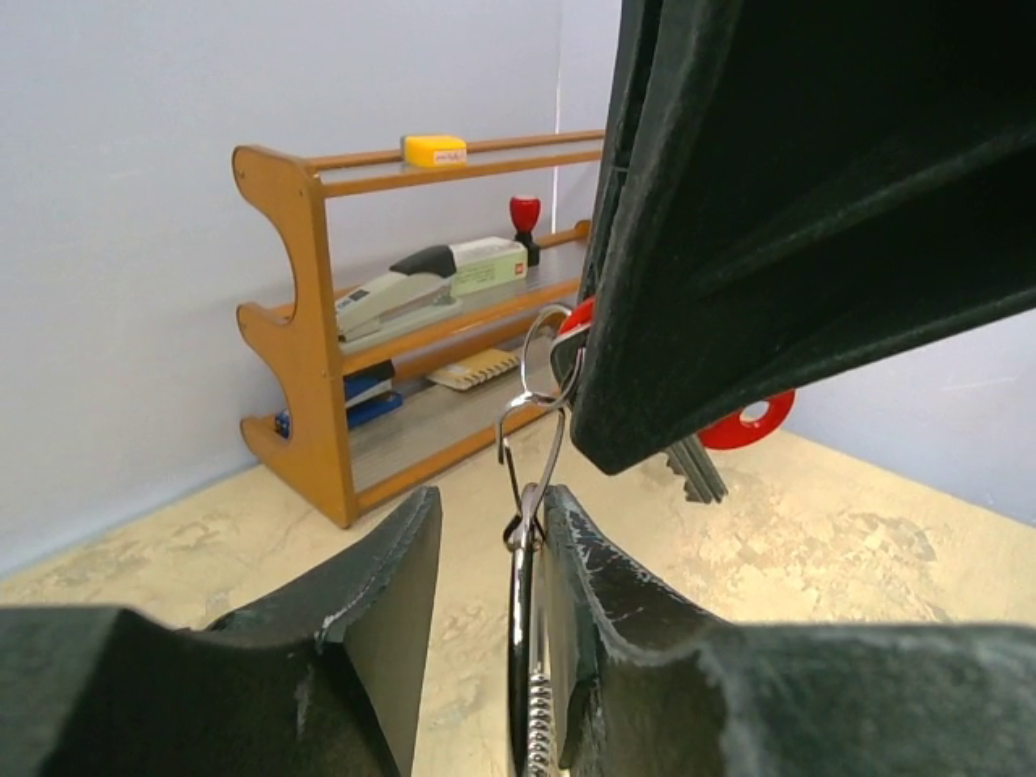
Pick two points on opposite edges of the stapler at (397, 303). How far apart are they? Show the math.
True size ≈ 5.3 cm
Endpoints: (386, 273), (408, 331)
Size in the image = √((408 - 386)² + (331 - 273)²) = 62 px
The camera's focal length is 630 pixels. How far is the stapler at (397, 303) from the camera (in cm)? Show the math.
Distance = focal length · true size / size in the image = 630 · 5.3 / 62 = 53.9 cm
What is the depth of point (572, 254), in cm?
79.9
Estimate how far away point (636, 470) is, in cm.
64.0
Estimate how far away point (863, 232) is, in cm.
8.4
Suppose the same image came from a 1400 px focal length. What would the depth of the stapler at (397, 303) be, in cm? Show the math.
Distance = focal length · true size / size in the image = 1400 · 5.3 / 62 = 119.7 cm
